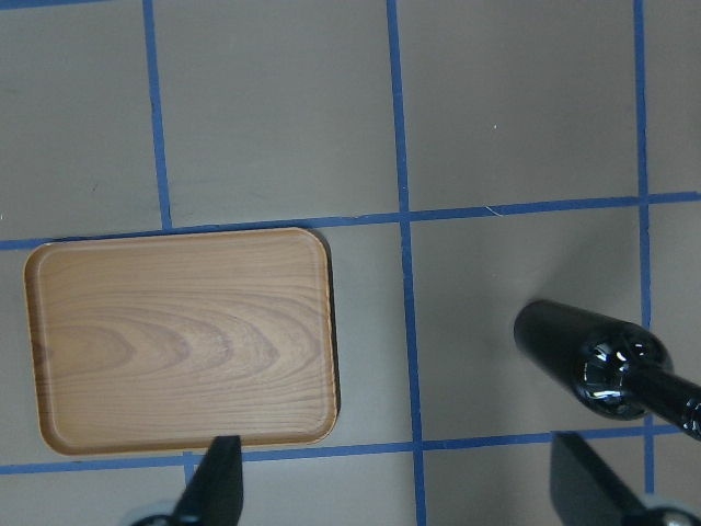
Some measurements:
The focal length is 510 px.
Input: Say whether the wooden tray at (173, 342) is left of the gripper. Return a boolean.
Output: True
Input: Tell me whether the jaws would still fall short of the wooden tray at (173, 342) once pushed 50 cm along their axis. Return a boolean.
Output: False
